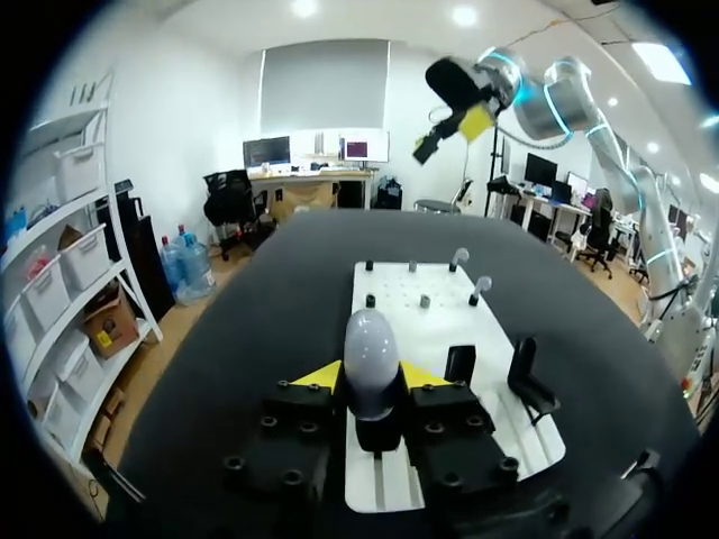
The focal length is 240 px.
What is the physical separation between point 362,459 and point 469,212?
3.147m

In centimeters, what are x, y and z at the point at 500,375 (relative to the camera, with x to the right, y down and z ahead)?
(11.2, 8.8, 16.8)

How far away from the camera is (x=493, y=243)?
18.34 inches

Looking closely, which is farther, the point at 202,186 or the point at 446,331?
the point at 202,186

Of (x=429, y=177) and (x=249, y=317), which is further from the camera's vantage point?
(x=429, y=177)

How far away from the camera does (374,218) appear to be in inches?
22.93

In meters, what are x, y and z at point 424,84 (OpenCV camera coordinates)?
(0.635, -2.236, 2.079)

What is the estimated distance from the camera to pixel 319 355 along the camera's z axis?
20.2 centimetres

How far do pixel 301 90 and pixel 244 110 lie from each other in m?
0.798

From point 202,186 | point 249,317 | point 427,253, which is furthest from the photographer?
point 202,186

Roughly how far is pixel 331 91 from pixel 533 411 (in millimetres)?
3051

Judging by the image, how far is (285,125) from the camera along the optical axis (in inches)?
90.72

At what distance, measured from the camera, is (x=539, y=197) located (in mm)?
1949

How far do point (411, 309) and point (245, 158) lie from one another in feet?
9.416

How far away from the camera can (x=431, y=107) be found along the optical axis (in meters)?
2.218

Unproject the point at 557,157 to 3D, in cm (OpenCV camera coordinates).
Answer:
(276.0, -171.4, 234.0)

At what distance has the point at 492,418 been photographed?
0.133 meters

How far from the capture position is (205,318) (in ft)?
0.758

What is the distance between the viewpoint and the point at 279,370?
0.183 meters

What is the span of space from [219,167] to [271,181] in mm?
821

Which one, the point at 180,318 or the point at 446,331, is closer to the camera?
the point at 446,331

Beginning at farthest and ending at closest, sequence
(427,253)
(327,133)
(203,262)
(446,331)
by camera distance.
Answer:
(327,133)
(203,262)
(427,253)
(446,331)

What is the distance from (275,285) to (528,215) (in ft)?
8.432
